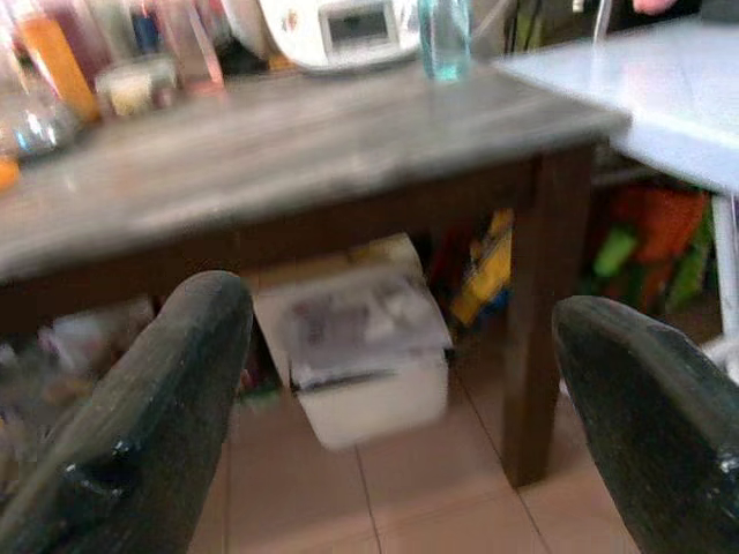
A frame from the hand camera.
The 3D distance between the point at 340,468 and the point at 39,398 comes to 24.5 in.
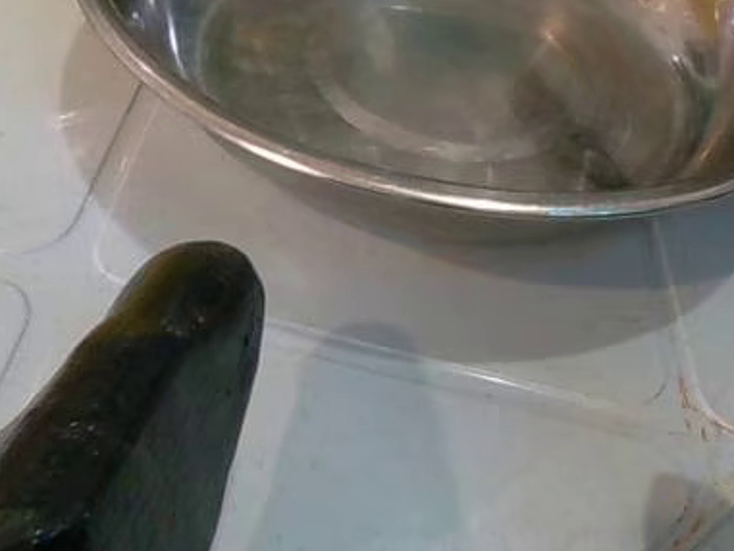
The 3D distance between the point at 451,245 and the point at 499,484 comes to 2.0 in.
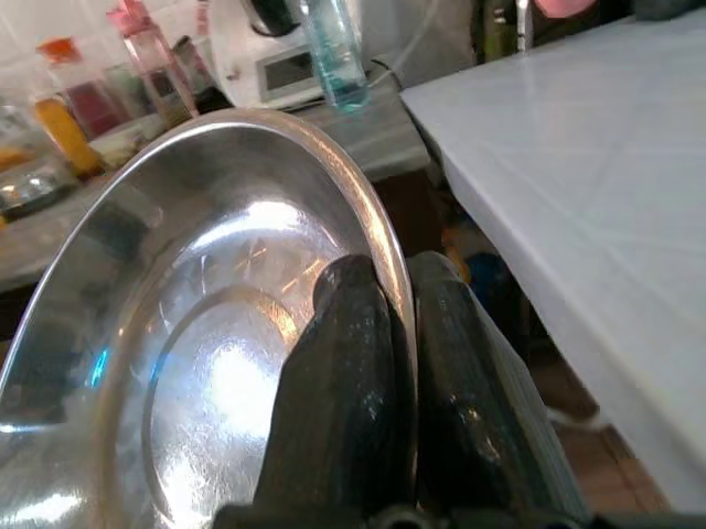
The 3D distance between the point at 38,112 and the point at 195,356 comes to 36.3 in.
